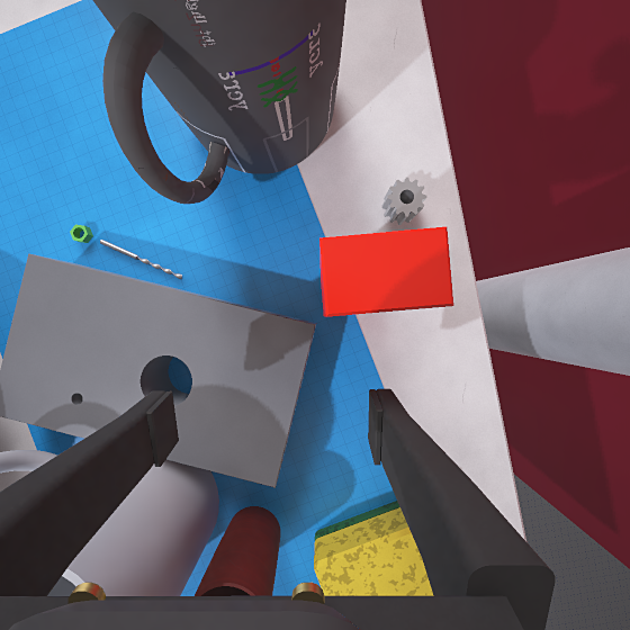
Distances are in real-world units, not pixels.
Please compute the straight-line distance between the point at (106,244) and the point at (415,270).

Around 18.9 cm.

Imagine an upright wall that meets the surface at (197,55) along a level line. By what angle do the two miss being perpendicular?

Around 90°.

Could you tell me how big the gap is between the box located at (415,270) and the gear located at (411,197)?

Around 3.2 cm.

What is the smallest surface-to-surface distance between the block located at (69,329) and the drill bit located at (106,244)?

Around 0.6 cm.

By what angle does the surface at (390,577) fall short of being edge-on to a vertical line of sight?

Around 90°.

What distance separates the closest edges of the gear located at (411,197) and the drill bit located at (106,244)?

Around 12.8 cm.

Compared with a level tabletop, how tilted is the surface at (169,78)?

Around 89°.

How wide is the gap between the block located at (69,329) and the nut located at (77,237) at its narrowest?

Around 1.3 cm.

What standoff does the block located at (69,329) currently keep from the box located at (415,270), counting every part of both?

Around 0.6 cm.

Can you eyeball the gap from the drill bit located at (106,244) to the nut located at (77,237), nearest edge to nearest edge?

Around 0.7 cm.

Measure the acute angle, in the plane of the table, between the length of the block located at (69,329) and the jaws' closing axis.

Around 15°.

